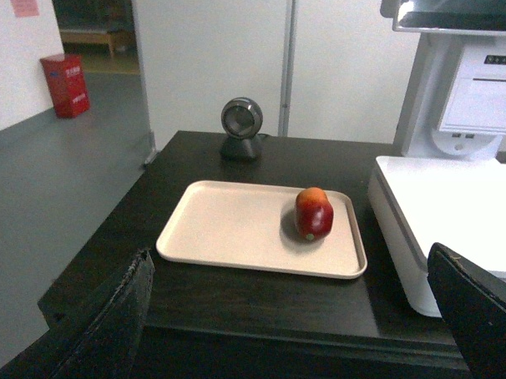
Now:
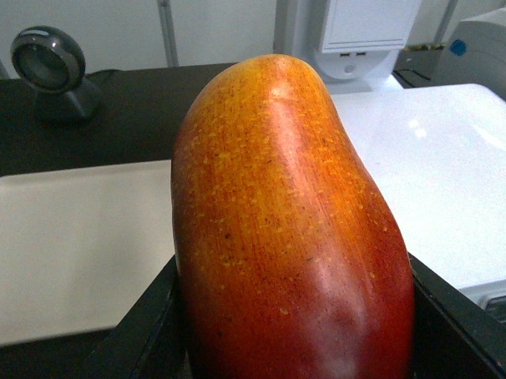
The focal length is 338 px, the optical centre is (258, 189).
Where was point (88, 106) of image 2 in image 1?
[255, 150]
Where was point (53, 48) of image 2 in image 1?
[249, 109]
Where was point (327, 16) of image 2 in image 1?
[446, 105]
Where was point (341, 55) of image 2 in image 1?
[452, 136]
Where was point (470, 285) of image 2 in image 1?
out of view
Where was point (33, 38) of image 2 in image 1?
[238, 103]
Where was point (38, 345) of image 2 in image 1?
[231, 273]
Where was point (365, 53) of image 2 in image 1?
[473, 136]
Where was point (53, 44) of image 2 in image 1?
[249, 107]
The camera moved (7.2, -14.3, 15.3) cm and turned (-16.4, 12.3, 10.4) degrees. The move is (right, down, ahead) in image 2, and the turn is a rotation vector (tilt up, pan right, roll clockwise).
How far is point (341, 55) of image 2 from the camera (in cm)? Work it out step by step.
Match in image 1: (452, 136)
Lens distortion: small
Corrected for the turn = (452, 136) rotated by (16.4, -12.3, -10.4) degrees = (358, 10)
Shift in y = 10 − 55 = -45 px
Pixels from centre = 10 − 189 = -179 px
Depth = (focal length × move down − pixels from centre × move ahead) / shift = (338 × (-14.3) − (-179) × 15.3) / (-45) = (-4833.4 − (-2738.7)) / (-45) = -2094.7 / (-45) = 46.5 cm
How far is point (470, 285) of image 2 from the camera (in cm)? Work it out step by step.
Match in image 1: out of view, so can't triangulate
Estimated depth ≈ 25.5 cm
